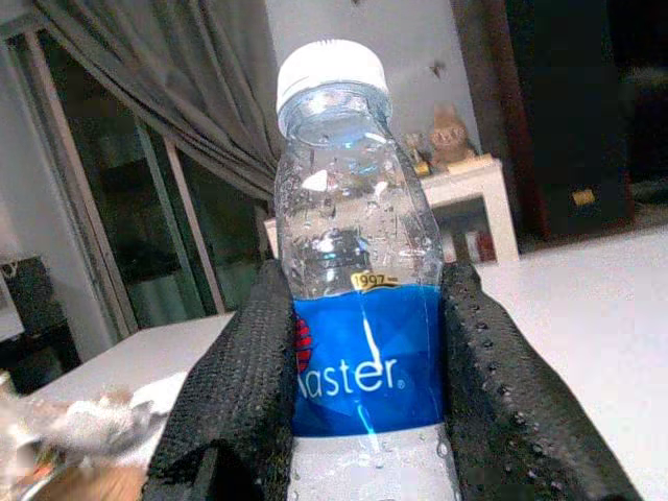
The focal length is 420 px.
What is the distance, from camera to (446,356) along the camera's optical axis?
0.082 meters

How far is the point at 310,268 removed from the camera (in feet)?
0.284

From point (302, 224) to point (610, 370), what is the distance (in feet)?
1.305

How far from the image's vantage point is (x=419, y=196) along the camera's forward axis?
0.097 meters

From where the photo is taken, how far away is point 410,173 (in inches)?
3.94

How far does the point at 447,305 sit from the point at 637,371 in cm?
38.0

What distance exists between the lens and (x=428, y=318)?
8.2 cm

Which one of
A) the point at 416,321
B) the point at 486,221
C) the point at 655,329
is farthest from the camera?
the point at 486,221

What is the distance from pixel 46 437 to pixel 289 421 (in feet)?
1.557

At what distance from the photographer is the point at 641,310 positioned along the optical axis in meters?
0.466

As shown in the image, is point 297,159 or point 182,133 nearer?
point 297,159

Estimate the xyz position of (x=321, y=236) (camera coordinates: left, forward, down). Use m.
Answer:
(0.002, 0.088, -0.002)

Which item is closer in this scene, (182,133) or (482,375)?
(482,375)

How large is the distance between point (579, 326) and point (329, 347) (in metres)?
0.483

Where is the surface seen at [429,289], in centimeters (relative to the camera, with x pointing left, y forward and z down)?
(-2.0, 8.4, 0.9)

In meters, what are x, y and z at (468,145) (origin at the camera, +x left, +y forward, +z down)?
(-0.469, 1.441, -0.339)

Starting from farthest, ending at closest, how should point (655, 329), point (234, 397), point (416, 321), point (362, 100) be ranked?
point (655, 329)
point (362, 100)
point (416, 321)
point (234, 397)

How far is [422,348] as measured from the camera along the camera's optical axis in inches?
3.12

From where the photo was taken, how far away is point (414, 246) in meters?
0.088

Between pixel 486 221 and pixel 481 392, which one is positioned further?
pixel 486 221

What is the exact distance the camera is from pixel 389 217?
89mm

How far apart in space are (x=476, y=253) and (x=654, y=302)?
0.779m

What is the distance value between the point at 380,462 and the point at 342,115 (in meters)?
0.073
